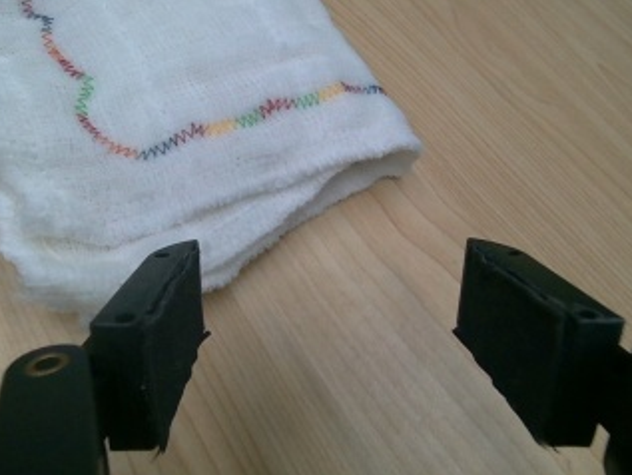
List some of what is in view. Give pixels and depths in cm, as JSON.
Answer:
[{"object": "cloth", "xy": [172, 118], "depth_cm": 13.7}, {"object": "stitching", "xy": [202, 122], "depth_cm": 13.9}]

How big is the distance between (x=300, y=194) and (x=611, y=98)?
0.21 m

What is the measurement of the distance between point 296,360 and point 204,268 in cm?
4.2

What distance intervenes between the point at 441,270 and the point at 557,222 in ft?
0.22

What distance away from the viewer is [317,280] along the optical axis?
0.506ft

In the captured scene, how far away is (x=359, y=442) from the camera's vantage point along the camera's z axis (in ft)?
0.44

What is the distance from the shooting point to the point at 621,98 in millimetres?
251

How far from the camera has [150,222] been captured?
12.9 centimetres

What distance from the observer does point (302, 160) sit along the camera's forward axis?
0.15 metres

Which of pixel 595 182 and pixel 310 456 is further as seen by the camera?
pixel 595 182

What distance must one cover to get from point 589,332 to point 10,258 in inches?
5.23

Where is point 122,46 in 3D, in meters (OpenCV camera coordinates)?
(-0.066, -0.065, 0.143)

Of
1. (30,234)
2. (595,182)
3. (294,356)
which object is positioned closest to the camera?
(30,234)

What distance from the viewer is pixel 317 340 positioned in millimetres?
145

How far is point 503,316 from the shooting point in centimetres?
8.5

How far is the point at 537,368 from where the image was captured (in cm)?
7.6

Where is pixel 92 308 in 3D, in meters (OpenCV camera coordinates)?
(-0.065, 0.021, 0.123)

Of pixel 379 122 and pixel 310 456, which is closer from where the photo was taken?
pixel 310 456
